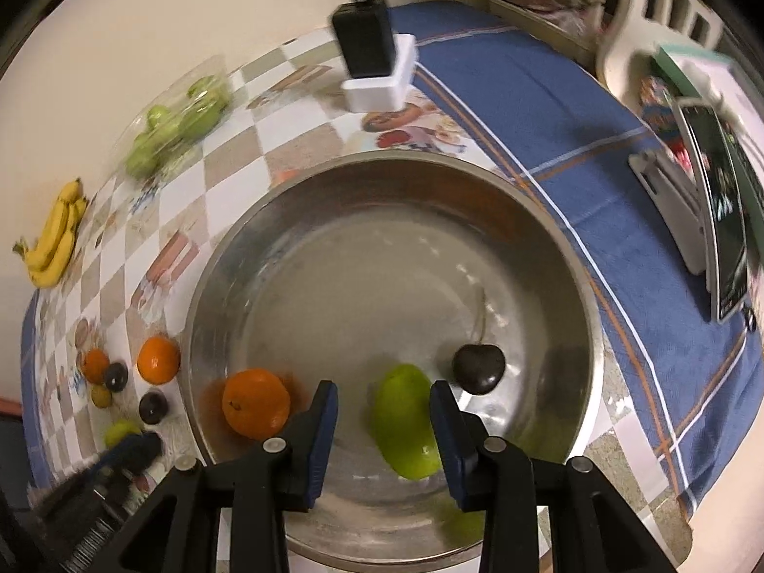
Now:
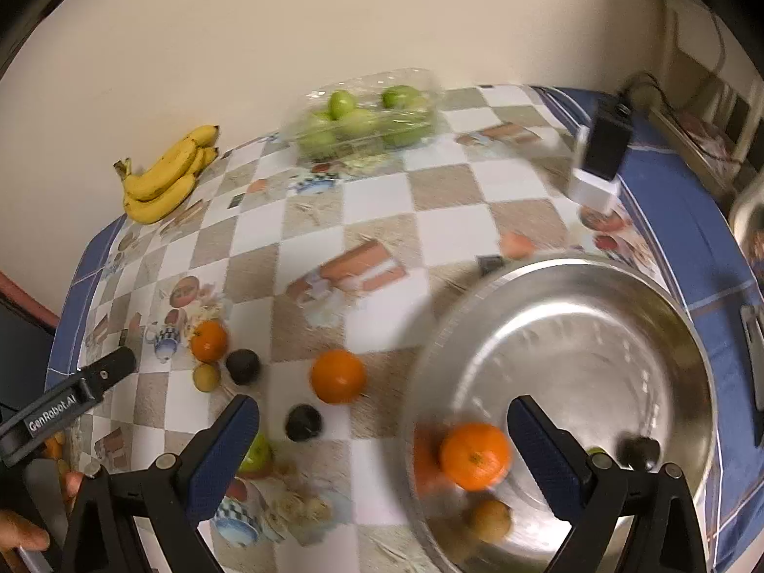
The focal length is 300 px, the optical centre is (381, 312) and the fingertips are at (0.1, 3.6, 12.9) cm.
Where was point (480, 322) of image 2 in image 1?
[235, 271]
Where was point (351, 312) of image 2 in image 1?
[167, 302]
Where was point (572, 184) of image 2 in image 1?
[349, 97]
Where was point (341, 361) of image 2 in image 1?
[151, 347]
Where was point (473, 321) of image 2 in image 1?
[227, 272]
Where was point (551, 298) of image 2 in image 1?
[312, 218]
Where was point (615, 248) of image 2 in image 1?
[406, 140]
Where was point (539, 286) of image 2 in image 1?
[289, 211]
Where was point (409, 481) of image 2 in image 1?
[201, 438]
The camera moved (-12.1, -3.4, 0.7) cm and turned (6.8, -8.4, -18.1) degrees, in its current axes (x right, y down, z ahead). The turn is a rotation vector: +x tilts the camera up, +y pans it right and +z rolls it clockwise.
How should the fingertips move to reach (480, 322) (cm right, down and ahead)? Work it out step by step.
Match in image 1: (235, 271)
Lens distortion: too large to triangulate
Estimated depth ≈ 18.6 cm
Right of the camera ≈ 6.4 cm
Down from the camera ≈ 0.7 cm
Offset = (right, down, depth) − fingertips = (6.4, 0.7, 18.6) − (0.1, 3.6, 12.9) = (6.3, -2.9, 5.7) cm
If I closed now, would that point be between the fingertips? no
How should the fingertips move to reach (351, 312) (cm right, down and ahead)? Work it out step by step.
Match in image 1: (167, 302)
Lens distortion: too large to triangulate
Estimated depth ≈ 23.0 cm
Right of the camera = (x − centre x) × depth ÷ focal length = (351 − 381) × 23.0 ÷ 300 = -2.3 cm
Down from the camera = (y − centre y) × depth ÷ focal length = (312 − 312) × 23.0 ÷ 300 = 0.0 cm
Offset = (right, down, depth) − fingertips = (-2.3, 0.0, 23.0) − (0.1, 3.6, 12.9) = (-2.4, -3.6, 10.1) cm
If I closed now, would that point be between the fingertips? no
